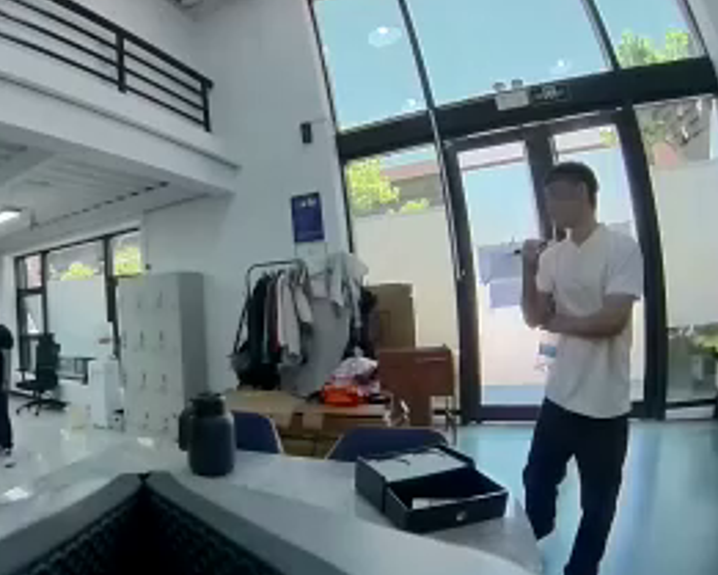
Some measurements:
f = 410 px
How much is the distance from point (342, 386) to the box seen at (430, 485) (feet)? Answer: approx. 6.0 ft
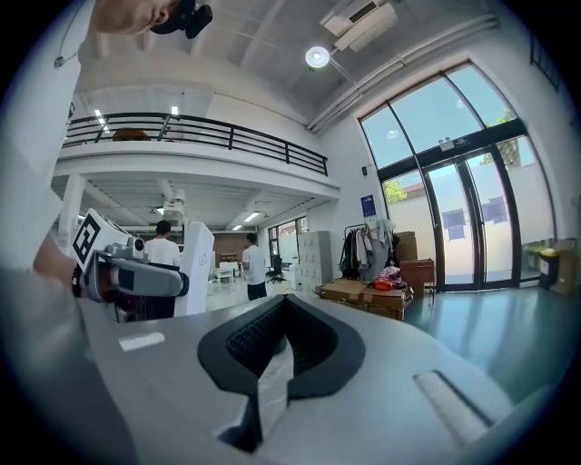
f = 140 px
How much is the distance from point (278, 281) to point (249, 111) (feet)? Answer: approx. 18.3 ft
